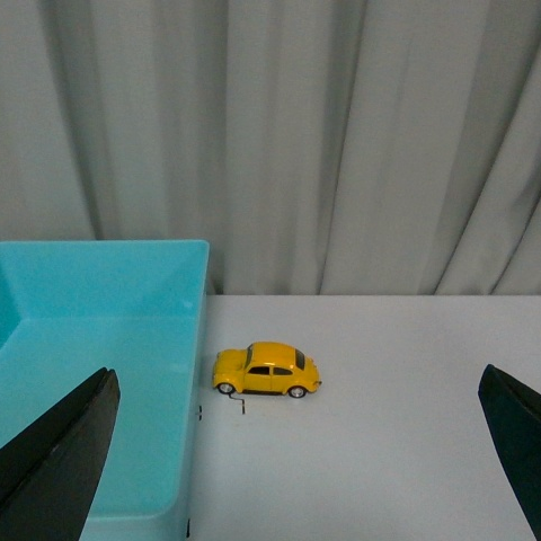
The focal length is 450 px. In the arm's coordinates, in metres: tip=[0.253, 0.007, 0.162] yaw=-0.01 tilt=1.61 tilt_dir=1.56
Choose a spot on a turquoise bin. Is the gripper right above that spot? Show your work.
Turquoise bin: at (94, 251)
Going straight down, the gripper lands: below the picture
Gap right in the picture ~ -0.181 m
Gap up in the picture ~ 0.380 m
Picture right, in the arm's axes = (cos(yaw), sin(yaw)) = (cos(-0.01), sin(-0.01)) = (1.000, -0.010)
Picture up, in the arm's axes = (-sin(yaw), cos(yaw)) = (0.010, 1.000)
Move = gap right * picture right + gap up * picture up = -0.181 * (1.000, -0.010) + 0.380 * (0.010, 1.000) = (-0.177, 0.382) m
Goal = tip + move = (0.253, 0.007) + (-0.177, 0.382) = (0.076, 0.389) m
Length of the move = sqrt((-0.177)**2 + 0.382**2) = 0.421 m
Lined up (within 0.02 m)? 0.421 >= 0.02, so no
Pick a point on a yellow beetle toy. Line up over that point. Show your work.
Yellow beetle toy: at (267, 370)
Going straight down, the gripper lands: below the picture
Gap right in the picture ~ 0.012 m
Gap up in the picture ~ 0.261 m
Picture right, in the arm's axes = (cos(yaw), sin(yaw)) = (cos(-0.01), sin(-0.01)) = (1.000, -0.010)
Picture up, in the arm's axes = (-sin(yaw), cos(yaw)) = (0.010, 1.000)
Move = gap right * picture right + gap up * picture up = 0.012 * (1.000, -0.010) + 0.261 * (0.010, 1.000) = (0.015, 0.261) m
Goal = tip + move = (0.253, 0.007) + (0.015, 0.261) = (0.268, 0.268) m
Length of the move = sqrt(0.015**2 + 0.261**2) = 0.261 m
Lined up to begin with (within 0.02 m)? 0.261 >= 0.02, so no
